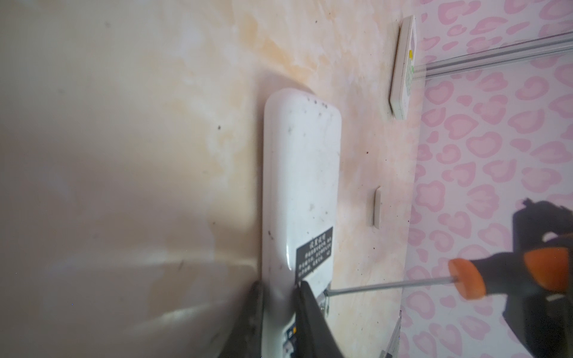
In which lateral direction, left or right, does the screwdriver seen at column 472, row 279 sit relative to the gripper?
Right, I think.

